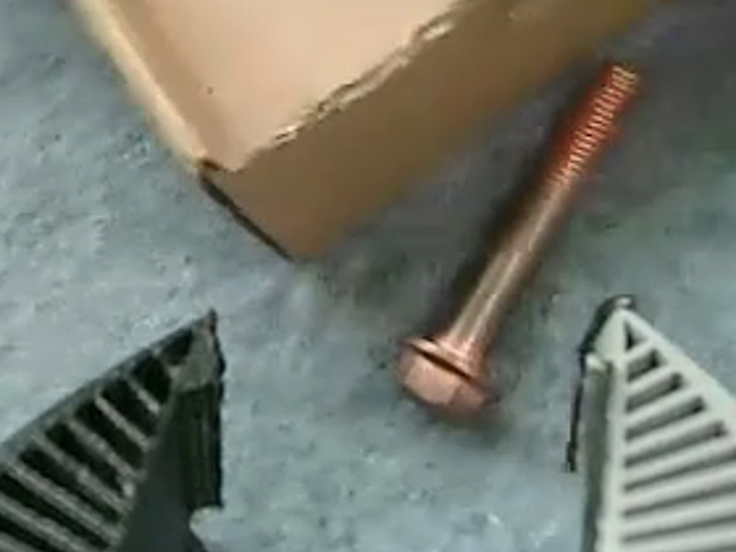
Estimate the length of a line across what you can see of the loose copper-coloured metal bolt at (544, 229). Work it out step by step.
True size: about 7.1 cm
Opposite edges: (426, 403), (636, 97)
Size in the image = sqrt((636 - 426)^2 + (403 - 97)^2) = 371 px
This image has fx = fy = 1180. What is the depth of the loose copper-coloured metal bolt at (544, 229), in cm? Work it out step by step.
Depth = focal length * true size / size in the image = 1180 * 7.1 / 371 = 22.6 cm
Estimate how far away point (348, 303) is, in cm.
23.1
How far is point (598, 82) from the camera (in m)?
0.22
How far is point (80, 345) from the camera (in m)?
0.25
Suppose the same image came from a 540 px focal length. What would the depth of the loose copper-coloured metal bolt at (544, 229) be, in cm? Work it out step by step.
Depth = focal length * true size / size in the image = 540 * 7.1 / 371 = 10.3 cm
